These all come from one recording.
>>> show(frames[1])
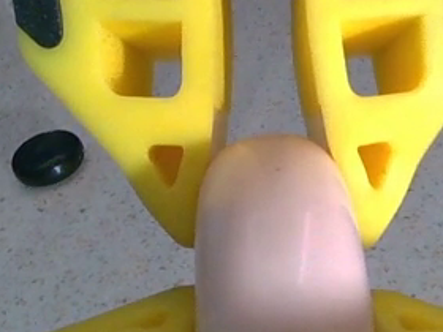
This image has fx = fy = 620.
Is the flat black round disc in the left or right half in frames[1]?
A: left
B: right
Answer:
A
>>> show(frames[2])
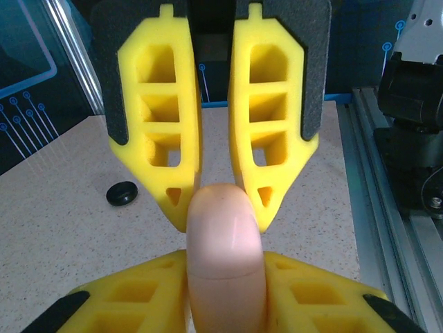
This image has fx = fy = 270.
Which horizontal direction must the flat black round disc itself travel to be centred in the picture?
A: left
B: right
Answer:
B
